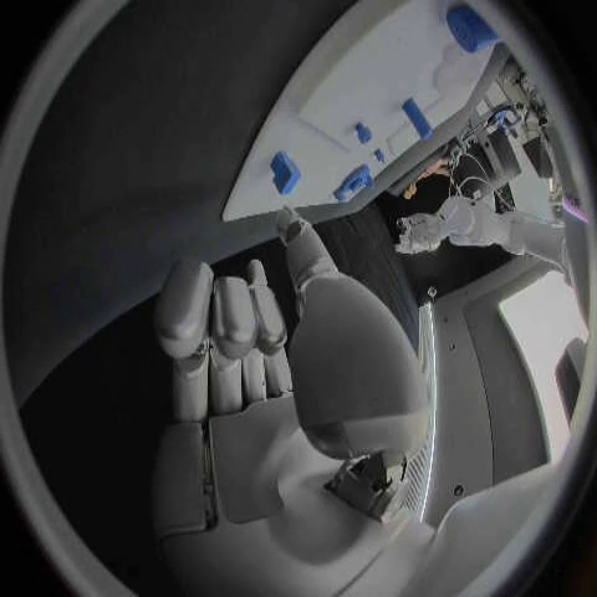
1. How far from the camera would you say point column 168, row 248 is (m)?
In camera coordinates, point column 168, row 248 has a depth of 0.140 meters.
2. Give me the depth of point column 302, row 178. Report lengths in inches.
Point column 302, row 178 sits 7.3 inches from the camera.
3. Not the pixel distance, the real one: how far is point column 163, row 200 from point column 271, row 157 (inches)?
A string stretched from point column 163, row 200 to point column 271, row 157 would measure 3.6 inches.
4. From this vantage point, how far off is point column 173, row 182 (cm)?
The distance between the lens and point column 173, row 182 is 8.8 centimeters.
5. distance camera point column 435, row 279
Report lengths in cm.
From where the picture was taken, point column 435, row 279 is about 230.8 centimeters away.
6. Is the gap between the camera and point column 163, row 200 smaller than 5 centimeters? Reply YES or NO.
NO.
